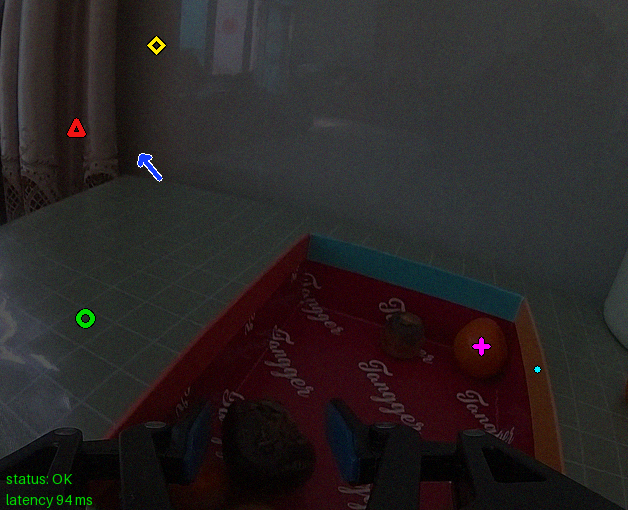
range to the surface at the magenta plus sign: 0.248 m
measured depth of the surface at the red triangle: 0.562 m
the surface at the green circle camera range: 0.256 m
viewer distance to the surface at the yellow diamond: 0.545 m
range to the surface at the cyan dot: 0.196 m
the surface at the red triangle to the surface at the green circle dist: 0.460 m
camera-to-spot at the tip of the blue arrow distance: 0.624 m
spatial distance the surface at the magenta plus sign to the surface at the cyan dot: 0.054 m
